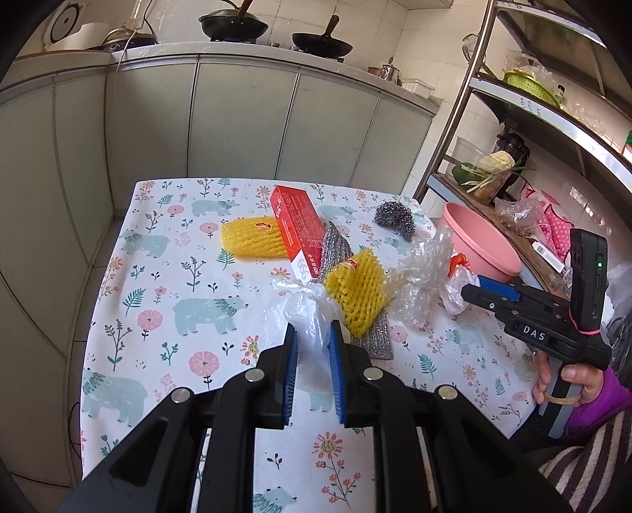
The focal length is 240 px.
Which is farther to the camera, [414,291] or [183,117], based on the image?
[183,117]

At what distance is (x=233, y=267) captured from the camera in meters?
0.237

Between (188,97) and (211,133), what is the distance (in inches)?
7.35

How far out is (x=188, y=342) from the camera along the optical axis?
0.166 meters

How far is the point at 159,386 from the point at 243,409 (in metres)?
0.122

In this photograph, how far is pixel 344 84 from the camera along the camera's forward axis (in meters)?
0.811

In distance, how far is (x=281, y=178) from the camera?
106.3 cm

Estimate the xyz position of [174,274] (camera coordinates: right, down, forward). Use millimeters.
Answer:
(-135, 5, 208)

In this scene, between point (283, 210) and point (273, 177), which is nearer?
point (283, 210)

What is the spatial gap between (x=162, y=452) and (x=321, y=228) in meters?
0.249

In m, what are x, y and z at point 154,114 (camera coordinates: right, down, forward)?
(-0.603, -0.582, 0.633)

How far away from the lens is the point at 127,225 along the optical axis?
22.4 cm

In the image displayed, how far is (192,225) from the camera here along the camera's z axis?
26.5cm

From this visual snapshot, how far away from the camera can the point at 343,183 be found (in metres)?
1.204

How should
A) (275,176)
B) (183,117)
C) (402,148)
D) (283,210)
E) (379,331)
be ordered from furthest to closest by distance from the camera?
1. (402,148)
2. (275,176)
3. (183,117)
4. (283,210)
5. (379,331)

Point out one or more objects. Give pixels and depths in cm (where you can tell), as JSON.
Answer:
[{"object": "metal shelf rack", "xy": [553, 130]}, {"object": "knotted clear plastic bag", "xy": [306, 316]}, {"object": "red box", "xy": [298, 229], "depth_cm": 24.9}]

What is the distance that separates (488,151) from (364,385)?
121.0 centimetres

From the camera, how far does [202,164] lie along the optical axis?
87.3 cm
